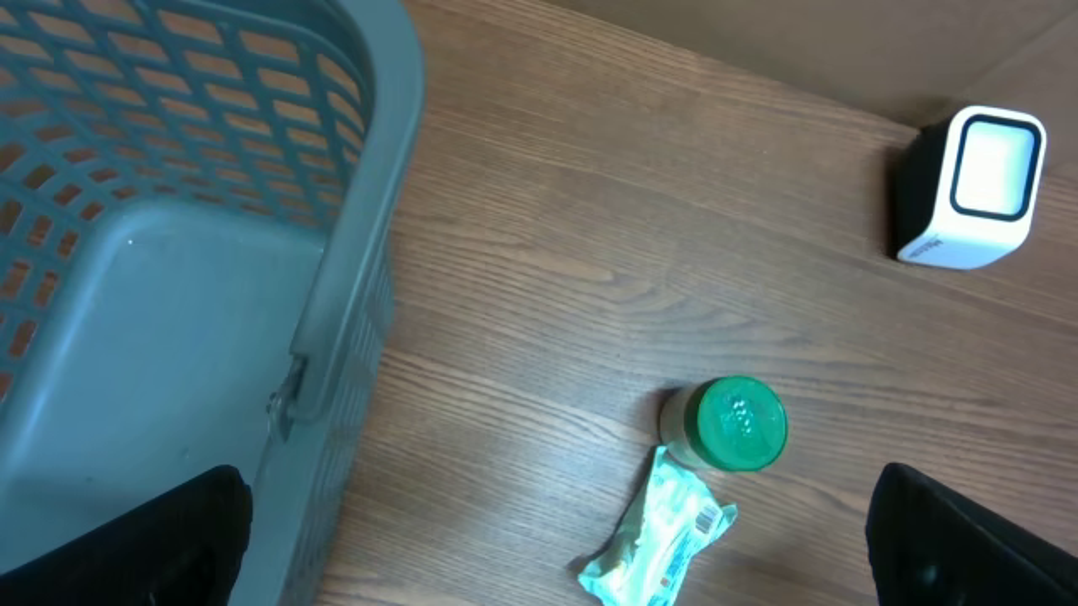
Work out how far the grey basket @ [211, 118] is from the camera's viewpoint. 30.7 centimetres
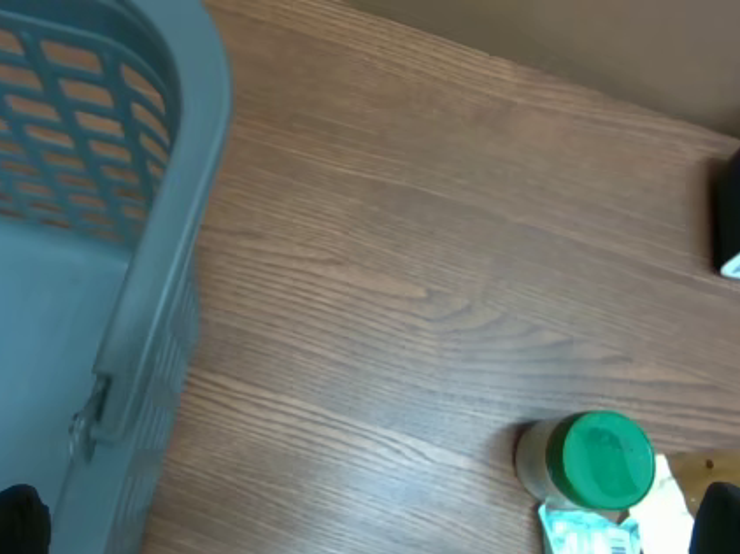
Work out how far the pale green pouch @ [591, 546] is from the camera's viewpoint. 42.0 centimetres
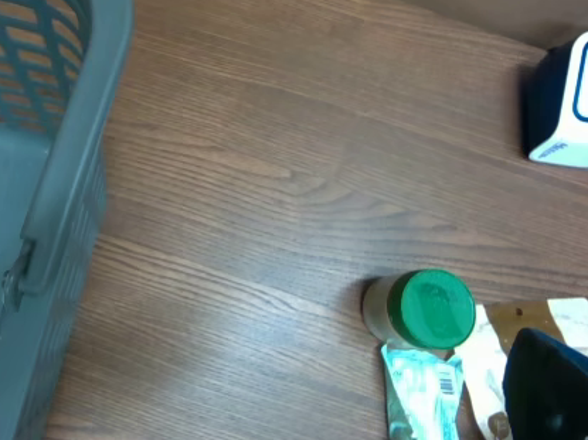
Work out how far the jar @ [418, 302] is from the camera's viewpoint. 37.6 centimetres
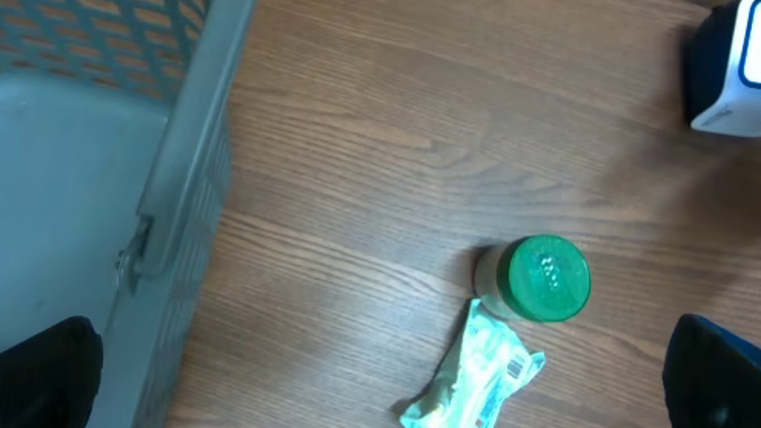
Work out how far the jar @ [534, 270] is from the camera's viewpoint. 37.3 centimetres
